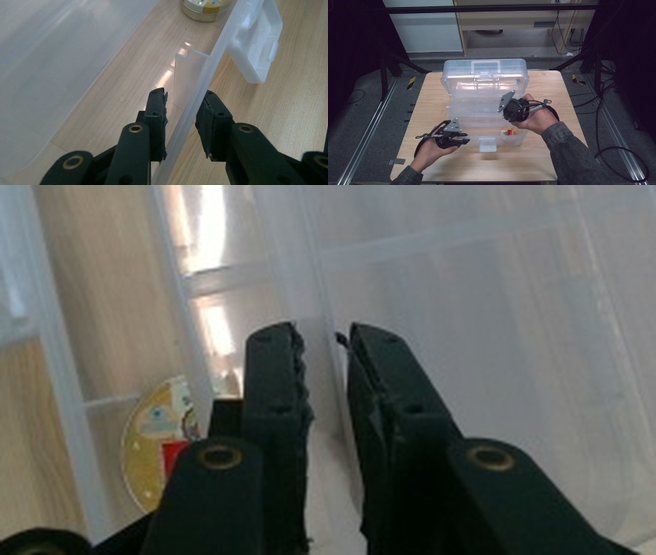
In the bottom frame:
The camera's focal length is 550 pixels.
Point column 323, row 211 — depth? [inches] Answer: About 6.5 inches.
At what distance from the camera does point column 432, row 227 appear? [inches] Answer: About 6.7 inches.
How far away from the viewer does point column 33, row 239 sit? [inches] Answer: About 6.1 inches.
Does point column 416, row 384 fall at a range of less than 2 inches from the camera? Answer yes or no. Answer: No.
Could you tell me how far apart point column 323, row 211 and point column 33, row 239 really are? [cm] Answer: About 8.7 centimetres.
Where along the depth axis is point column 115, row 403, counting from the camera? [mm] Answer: About 248 millimetres.
